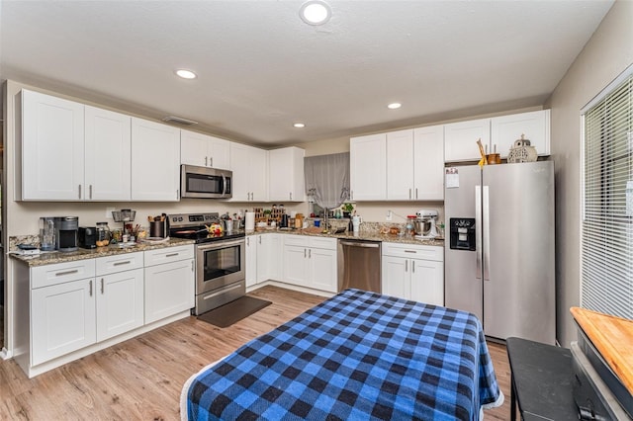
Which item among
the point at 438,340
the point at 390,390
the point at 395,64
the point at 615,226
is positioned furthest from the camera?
the point at 395,64

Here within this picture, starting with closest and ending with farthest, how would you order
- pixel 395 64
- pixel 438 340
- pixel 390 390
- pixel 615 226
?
pixel 390 390 → pixel 438 340 → pixel 615 226 → pixel 395 64

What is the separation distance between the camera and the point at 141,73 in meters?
2.25

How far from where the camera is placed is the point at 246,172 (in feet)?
14.3

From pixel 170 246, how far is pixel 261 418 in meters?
2.60

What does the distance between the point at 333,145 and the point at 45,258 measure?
12.1ft

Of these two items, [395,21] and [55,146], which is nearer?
[395,21]

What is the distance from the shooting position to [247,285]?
393 cm

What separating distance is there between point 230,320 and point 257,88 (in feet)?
8.33

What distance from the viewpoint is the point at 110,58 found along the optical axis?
2018mm

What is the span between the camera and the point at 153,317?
9.22 ft

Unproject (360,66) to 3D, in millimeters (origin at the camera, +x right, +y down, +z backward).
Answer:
(358, -1171, -2152)

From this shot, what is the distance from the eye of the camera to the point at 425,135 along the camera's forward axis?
332 centimetres

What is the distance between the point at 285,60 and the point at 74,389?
2910mm

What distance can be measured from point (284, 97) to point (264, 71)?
556 millimetres

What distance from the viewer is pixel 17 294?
2246 mm

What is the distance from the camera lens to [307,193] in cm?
468

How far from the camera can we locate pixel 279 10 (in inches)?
59.9

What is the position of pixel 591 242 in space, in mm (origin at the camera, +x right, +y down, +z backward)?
(1927, 225, -1851)

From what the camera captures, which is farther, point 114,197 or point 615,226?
point 114,197

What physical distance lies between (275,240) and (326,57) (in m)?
2.92

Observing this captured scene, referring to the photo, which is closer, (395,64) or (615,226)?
(615,226)

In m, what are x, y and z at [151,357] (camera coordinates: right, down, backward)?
(-1.46, 1.30, -2.35)
